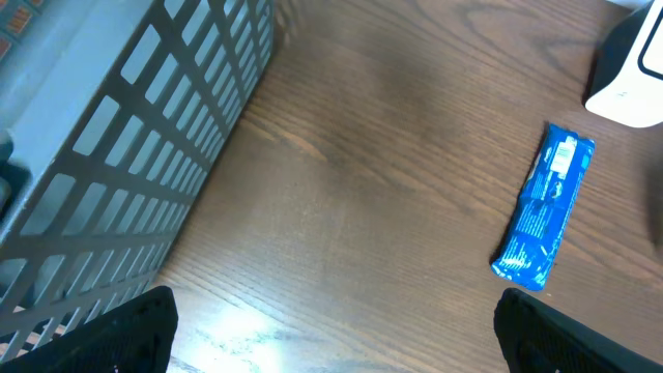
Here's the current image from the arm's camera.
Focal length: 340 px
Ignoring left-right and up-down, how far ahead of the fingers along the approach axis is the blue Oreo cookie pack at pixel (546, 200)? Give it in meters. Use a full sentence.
Measured along the approach axis, the fingertips are short of the blue Oreo cookie pack at pixel (546, 200) by 0.26 meters.
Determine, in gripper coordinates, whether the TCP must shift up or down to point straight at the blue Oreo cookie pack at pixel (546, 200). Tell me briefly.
Shift down.
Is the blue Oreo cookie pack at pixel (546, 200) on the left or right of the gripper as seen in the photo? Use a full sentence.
For alignment with the blue Oreo cookie pack at pixel (546, 200), the direction of travel is right.
